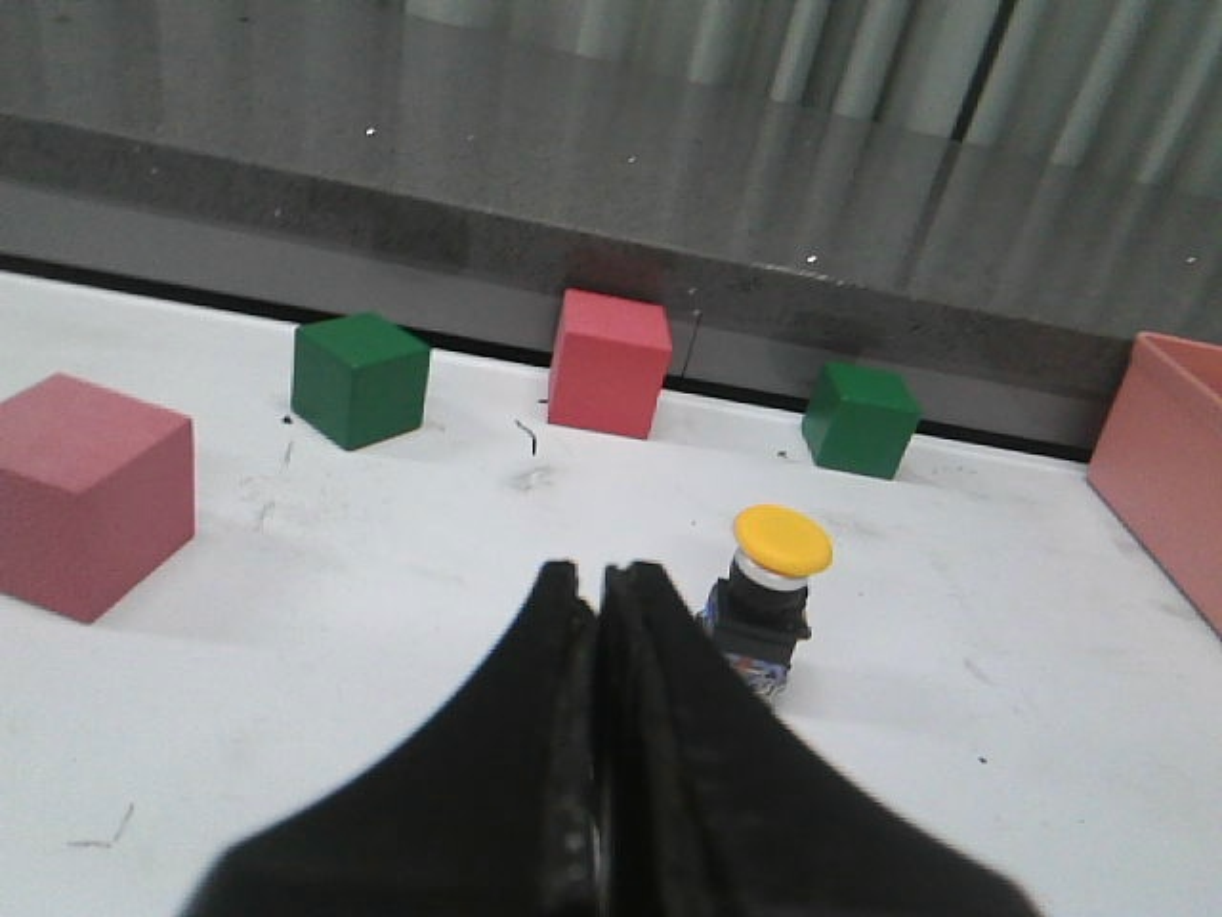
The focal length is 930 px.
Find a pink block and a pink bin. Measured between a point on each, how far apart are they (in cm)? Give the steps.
Pink block: pixel (96, 459), depth ≈ 32.3 cm
Pink bin: pixel (1156, 467), depth ≈ 54.4 cm
Offset across the image ≈ 49.0 cm
Depth offset = 54.4 − 32.3 = 22.1 cm
Straight-line distance = √(offset across the image² + depth offset²) = √(49.0² + 22.1²) = 53.8 cm
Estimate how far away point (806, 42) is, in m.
1.123
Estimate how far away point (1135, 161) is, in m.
1.208
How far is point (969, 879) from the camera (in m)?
0.060
